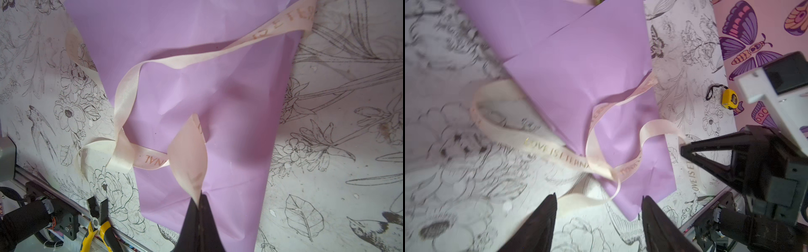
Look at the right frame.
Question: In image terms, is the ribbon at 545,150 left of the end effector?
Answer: yes

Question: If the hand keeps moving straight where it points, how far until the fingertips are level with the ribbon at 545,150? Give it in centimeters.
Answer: ~11.1 cm

